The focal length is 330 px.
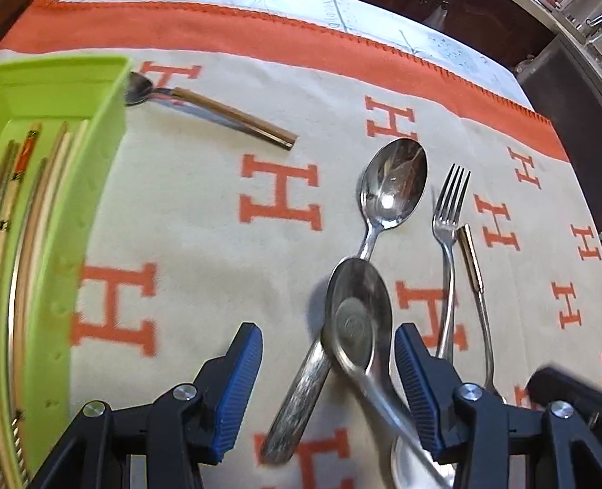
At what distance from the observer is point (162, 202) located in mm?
162

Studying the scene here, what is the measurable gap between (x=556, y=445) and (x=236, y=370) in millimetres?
93

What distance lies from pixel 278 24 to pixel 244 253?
8.94 inches

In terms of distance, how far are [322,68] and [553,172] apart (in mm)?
305

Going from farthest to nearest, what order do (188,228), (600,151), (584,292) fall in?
(600,151)
(584,292)
(188,228)

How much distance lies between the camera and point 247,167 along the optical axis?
0.605 feet

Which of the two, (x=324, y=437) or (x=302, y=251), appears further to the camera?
(x=302, y=251)

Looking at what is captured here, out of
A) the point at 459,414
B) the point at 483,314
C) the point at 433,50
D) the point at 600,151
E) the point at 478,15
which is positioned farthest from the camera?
the point at 478,15

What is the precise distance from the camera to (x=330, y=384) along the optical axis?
15.0 centimetres

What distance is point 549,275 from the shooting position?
0.229m

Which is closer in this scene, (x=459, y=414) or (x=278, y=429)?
(x=459, y=414)

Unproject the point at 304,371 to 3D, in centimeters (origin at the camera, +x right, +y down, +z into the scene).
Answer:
(0.1, 6.1, 14.9)

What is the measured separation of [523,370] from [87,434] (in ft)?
0.830

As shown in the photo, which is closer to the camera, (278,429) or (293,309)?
(278,429)

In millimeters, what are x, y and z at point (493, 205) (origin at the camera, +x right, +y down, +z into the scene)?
(160, -33, 237)

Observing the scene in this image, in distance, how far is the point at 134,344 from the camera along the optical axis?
0.434ft

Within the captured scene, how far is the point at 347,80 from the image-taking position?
0.795 ft

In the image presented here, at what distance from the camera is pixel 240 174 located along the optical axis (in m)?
0.182

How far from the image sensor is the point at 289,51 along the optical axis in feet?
0.784

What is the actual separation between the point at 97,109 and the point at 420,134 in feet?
0.781

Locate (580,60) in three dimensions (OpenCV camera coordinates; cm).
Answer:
(71.6, -48.9, 50.3)

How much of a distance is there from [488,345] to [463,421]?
0.457 feet

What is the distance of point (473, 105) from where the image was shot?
29.6 centimetres
